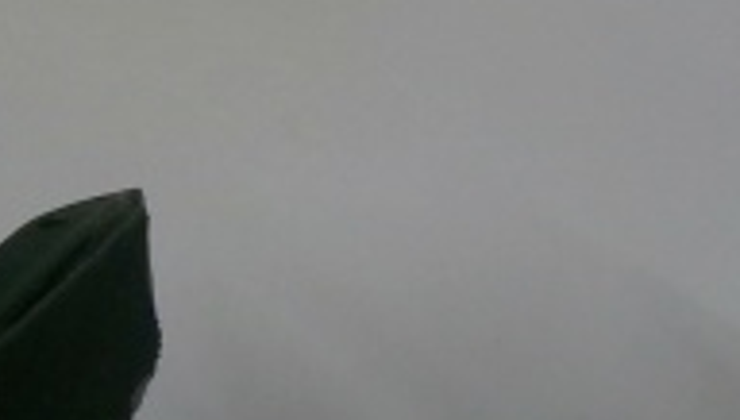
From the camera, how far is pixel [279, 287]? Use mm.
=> 179 mm
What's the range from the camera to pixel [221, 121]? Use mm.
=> 212 mm
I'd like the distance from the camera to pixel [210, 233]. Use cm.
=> 18.9 cm
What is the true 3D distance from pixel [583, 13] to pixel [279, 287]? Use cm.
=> 12.2 cm
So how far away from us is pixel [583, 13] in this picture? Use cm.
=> 23.5 cm
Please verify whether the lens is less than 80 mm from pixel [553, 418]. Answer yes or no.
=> No
